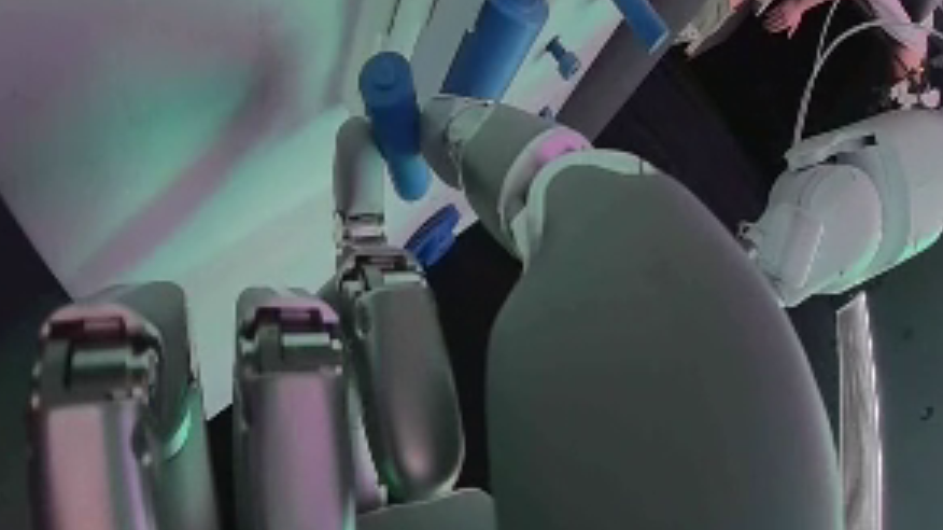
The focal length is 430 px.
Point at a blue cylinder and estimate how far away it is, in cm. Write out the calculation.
Position in the image: (495, 50)
Endpoints: (472, 27), (526, 57)
Size in the image = sqrt((526 - 472)^2 + (57 - 27)^2) = 62 px
Actual size: about 2.2 cm
Depth = focal length * actual size / size in the image = 430 * 2.2 / 62 = 15.3 cm
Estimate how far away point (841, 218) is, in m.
0.248
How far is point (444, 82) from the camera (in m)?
0.167
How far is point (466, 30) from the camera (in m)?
0.147
